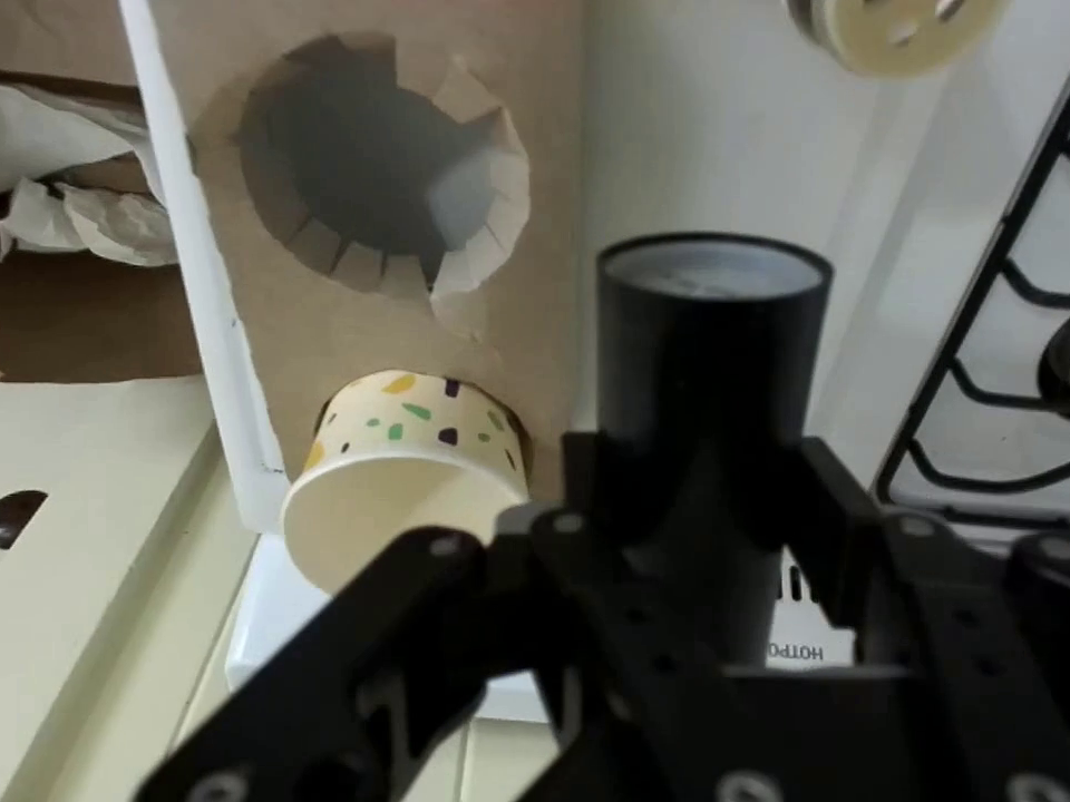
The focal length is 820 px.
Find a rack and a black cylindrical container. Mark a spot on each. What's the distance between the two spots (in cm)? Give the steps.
Rack: pixel (992, 519), depth ~ 45.7 cm
Black cylindrical container: pixel (709, 296), depth ~ 13.0 cm
Difference in the image plane ~ 24.0 cm
Depth difference = 45.7 - 13.0 = 32.7 cm
Distance = sqrt(difference in the image plane**2 + depth difference**2) = sqrt(24.0**2 + 32.7**2) = 40.6 cm
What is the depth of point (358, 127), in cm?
27.9
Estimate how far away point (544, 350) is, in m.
0.267
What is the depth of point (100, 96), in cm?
44.5
